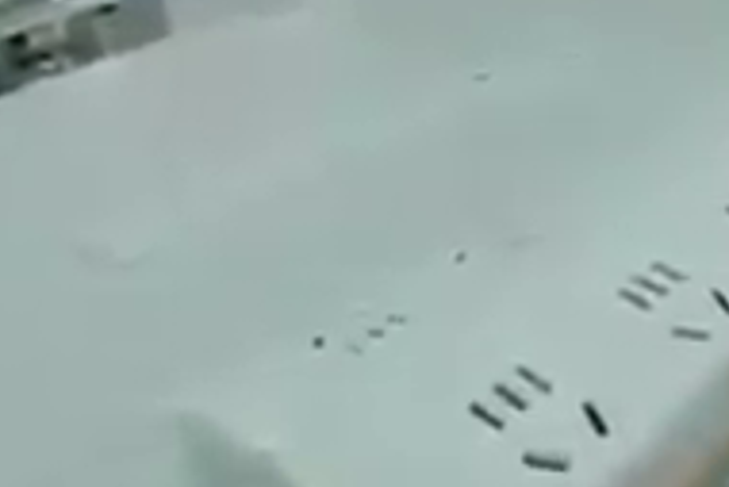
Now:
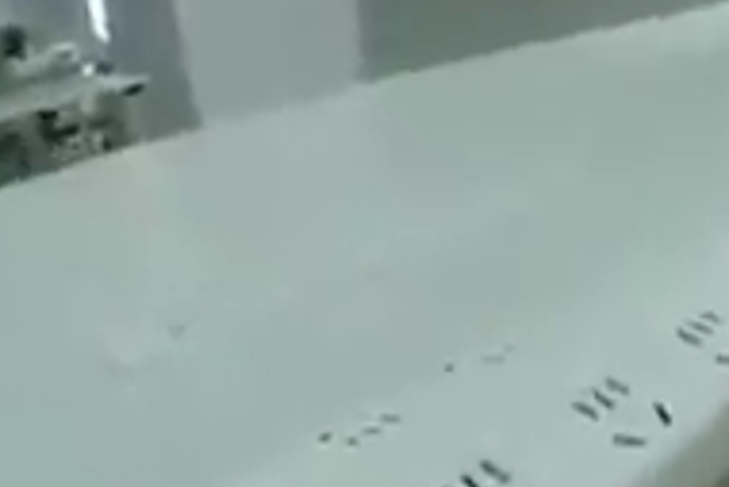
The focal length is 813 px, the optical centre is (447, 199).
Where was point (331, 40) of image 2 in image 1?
out of view
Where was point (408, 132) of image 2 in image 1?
[394, 28]
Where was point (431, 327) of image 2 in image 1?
[436, 220]
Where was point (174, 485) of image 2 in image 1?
[156, 406]
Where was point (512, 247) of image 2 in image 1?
[516, 135]
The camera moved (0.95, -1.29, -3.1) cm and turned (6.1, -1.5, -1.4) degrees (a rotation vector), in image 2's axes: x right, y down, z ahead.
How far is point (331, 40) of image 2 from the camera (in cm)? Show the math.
In image 1: out of view, so can't triangulate
Depth ≈ 303.6 cm
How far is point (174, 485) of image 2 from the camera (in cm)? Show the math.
In image 1: (156, 406)
Lens distortion: too large to triangulate
Depth ≈ 24.1 cm
